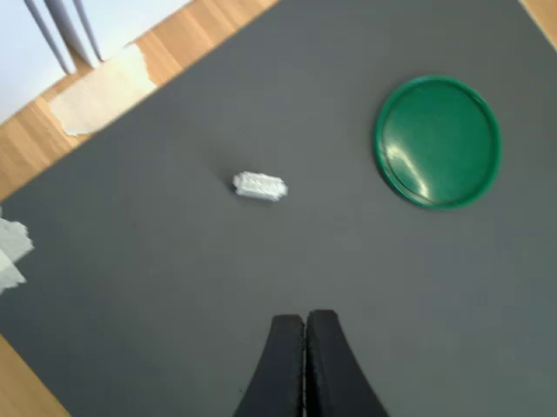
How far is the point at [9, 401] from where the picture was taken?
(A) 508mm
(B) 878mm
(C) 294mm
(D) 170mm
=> C
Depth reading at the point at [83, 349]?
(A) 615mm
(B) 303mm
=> B
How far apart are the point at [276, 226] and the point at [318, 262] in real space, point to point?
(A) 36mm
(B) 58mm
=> A
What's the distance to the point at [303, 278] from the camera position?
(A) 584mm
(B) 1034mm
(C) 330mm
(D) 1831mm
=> C
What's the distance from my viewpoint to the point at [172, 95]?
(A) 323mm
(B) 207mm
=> A
